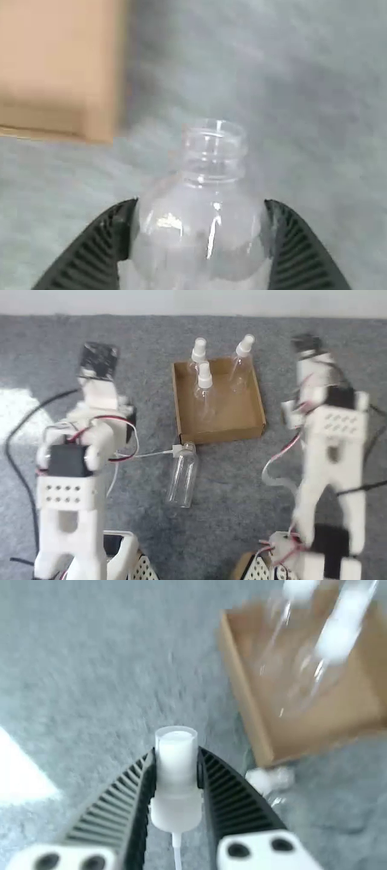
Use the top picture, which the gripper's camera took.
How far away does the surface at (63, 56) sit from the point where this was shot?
Around 8.8 inches
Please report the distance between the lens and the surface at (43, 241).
Around 8.9 inches
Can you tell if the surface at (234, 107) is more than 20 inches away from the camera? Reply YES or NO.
NO
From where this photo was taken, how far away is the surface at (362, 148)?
Around 9.3 inches
